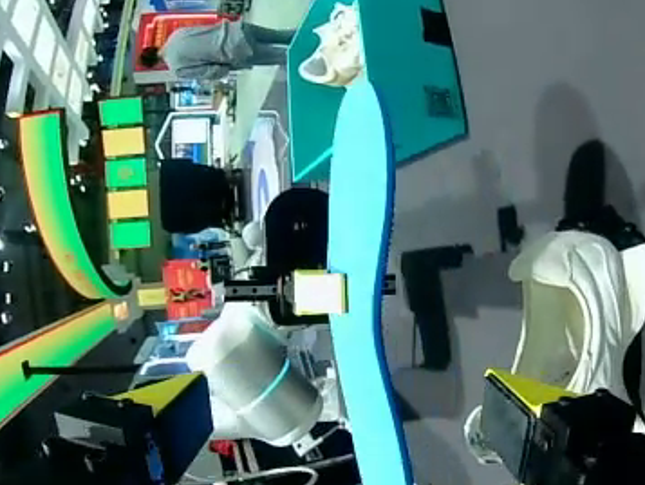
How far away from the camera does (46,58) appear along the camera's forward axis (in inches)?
233.15

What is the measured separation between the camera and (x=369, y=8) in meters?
0.42

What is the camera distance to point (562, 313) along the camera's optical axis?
0.28 metres

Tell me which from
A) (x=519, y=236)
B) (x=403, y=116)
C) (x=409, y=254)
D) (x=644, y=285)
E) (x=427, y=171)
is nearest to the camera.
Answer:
(x=644, y=285)

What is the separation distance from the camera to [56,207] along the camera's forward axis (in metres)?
6.38

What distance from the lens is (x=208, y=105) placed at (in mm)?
7787

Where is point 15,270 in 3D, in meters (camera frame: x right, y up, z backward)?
(-6.182, -0.556, -5.845)

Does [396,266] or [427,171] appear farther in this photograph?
[396,266]

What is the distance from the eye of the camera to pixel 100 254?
7.36m

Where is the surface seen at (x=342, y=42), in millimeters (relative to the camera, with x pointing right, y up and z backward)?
(30, 329, -571)

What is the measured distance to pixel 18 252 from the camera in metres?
5.93

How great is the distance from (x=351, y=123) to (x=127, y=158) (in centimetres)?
849.6

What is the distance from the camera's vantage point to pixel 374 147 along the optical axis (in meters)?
0.19

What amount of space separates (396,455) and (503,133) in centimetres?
37.0

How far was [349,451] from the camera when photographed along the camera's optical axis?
79.87 inches

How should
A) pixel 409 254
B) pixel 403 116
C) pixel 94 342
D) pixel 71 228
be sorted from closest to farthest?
1. pixel 403 116
2. pixel 409 254
3. pixel 71 228
4. pixel 94 342

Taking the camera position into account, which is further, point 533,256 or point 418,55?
point 418,55

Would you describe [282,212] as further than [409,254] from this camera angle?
No

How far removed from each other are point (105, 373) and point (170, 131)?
5232mm

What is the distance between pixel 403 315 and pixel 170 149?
8027 millimetres

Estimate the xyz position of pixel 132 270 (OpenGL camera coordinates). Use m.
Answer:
(-4.165, -0.609, -7.659)

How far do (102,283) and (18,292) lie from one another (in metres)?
1.93

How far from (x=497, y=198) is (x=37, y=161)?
8290 mm
